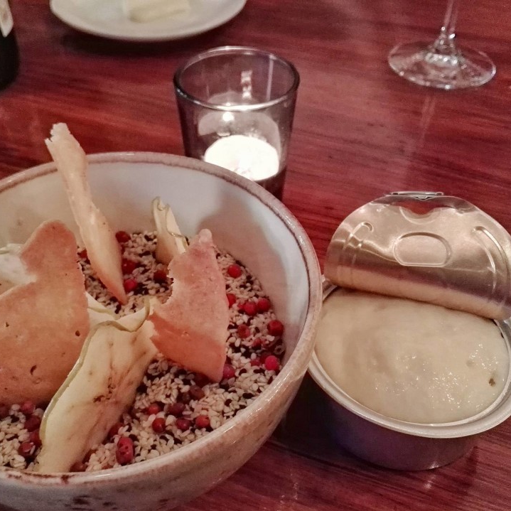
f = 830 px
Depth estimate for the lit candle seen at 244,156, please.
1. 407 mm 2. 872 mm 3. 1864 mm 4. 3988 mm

1

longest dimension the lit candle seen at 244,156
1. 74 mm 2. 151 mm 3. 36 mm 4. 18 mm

3

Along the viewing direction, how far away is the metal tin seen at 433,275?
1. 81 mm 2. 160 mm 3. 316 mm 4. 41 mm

3

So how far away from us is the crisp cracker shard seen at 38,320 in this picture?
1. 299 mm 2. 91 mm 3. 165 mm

1

